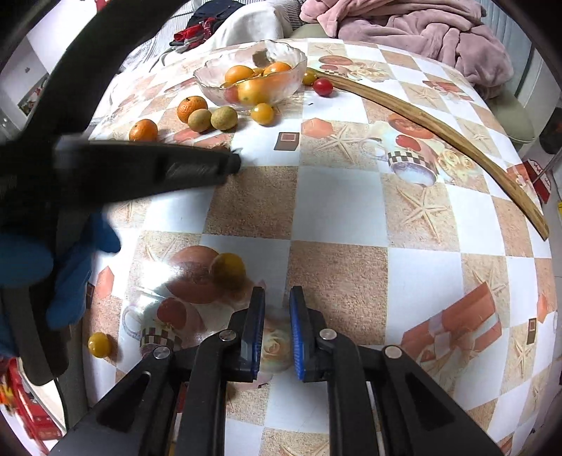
Q1. What margin of depth does pixel (249, 206) have over pixel (336, 280)? Round it.
A1. Approx. 3cm

Q2. Estimate how far from the lens pixel (197, 223) is. Round it.
A2. Approx. 16cm

Q3. hey which is further back, pixel (361, 185) or pixel (282, 372)
A3. Pixel (361, 185)

Q4. Which has the lower depth value, pixel (242, 198) or pixel (315, 358)?
A4. Pixel (315, 358)

